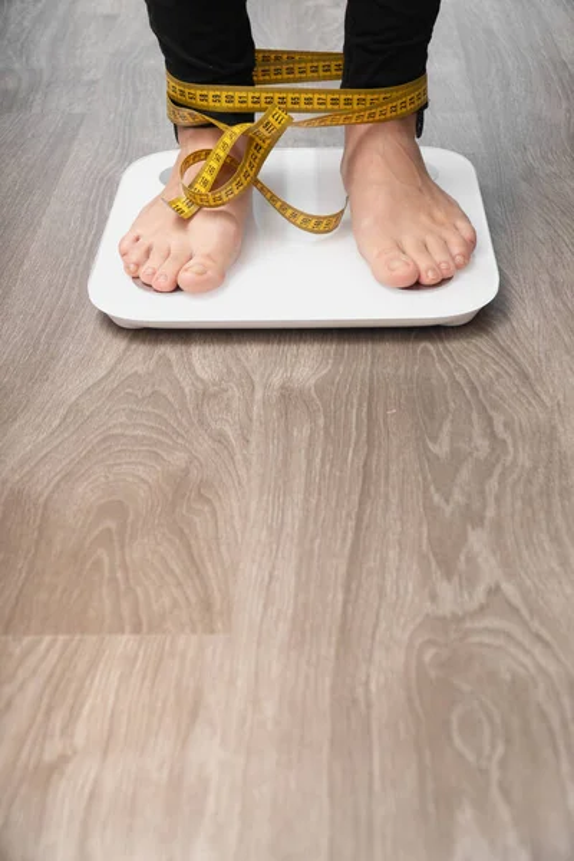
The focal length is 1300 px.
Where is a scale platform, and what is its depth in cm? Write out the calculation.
Location: (293, 259)
Endpoints: (95, 261), (494, 256)
Span in pixels = sqrt((494 - 95)^2 + (261 - 256)^2) = 399 px
Real span: about 30.5 cm
Depth = focal length * real span / span in pixels = 1300 * 30.5 / 399 = 99.4 cm
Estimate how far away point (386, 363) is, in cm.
96.2
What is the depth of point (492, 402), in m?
0.93
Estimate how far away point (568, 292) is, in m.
1.02
